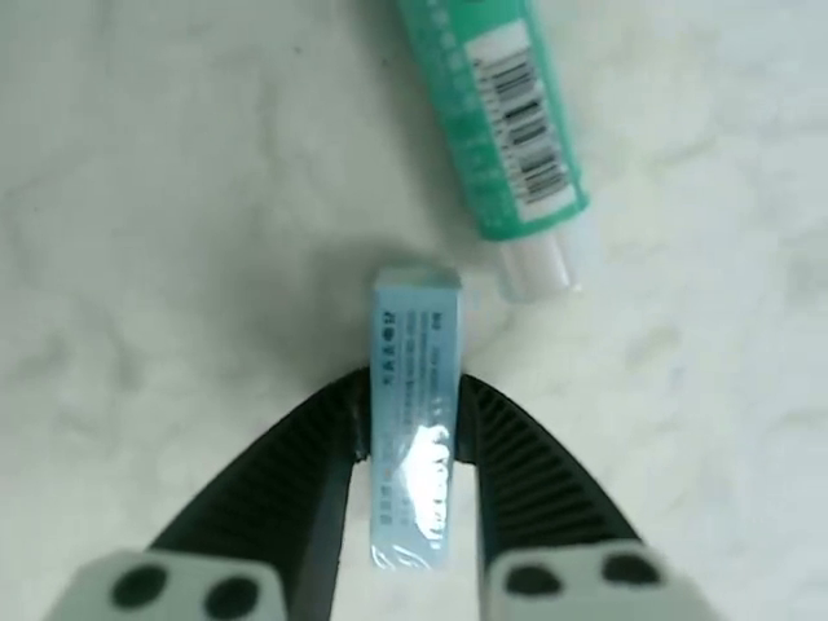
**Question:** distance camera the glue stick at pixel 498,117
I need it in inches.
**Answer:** I'd say 4.0 in.

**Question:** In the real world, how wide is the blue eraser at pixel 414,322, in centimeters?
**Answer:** Somewhere near 1.7 cm.

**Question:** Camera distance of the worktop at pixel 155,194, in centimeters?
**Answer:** I'd estimate 11.0 cm.

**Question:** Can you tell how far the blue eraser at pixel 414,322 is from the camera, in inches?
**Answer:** Maybe 4.4 in.

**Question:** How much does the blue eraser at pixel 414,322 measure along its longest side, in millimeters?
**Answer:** It measures roughly 65 mm.

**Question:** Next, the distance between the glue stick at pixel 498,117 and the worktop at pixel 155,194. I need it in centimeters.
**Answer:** Straight line: 6.5 cm.

